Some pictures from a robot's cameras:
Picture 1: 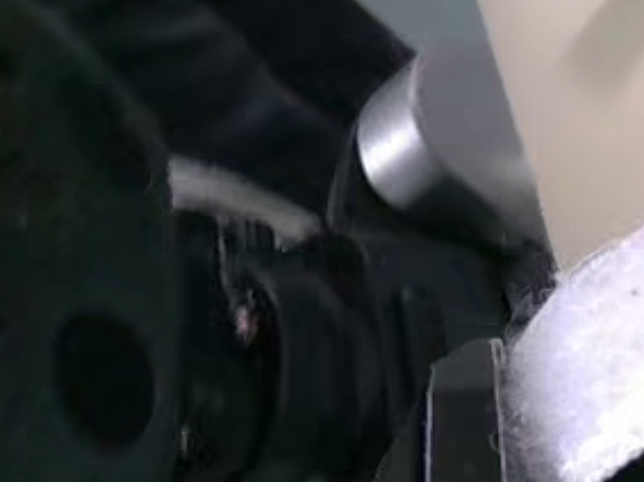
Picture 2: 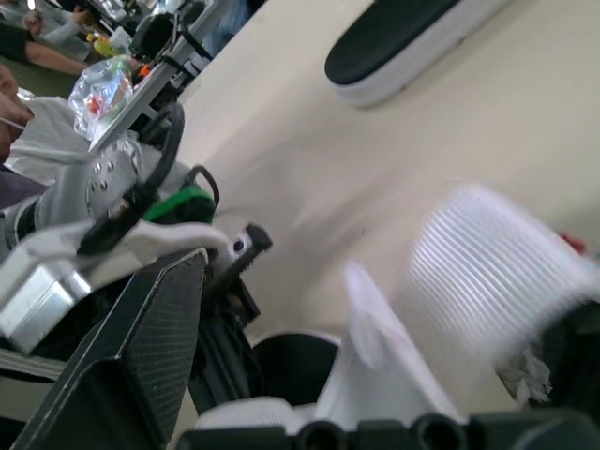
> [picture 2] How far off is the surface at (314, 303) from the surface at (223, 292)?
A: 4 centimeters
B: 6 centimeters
B
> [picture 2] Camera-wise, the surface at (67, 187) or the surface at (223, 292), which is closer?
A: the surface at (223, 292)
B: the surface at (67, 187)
A
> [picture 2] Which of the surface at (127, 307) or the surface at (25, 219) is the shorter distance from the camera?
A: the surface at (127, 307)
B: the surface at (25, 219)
A
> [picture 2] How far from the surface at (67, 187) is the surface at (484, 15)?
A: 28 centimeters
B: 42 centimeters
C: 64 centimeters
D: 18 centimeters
A
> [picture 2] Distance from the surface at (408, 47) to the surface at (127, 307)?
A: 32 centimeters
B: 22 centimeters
B
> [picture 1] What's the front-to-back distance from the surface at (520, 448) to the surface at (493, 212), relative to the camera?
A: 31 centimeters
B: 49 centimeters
A
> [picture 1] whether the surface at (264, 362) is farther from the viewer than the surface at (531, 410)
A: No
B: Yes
B
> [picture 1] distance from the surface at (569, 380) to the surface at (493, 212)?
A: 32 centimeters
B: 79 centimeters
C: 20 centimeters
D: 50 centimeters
A
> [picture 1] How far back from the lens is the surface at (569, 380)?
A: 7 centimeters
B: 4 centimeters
A
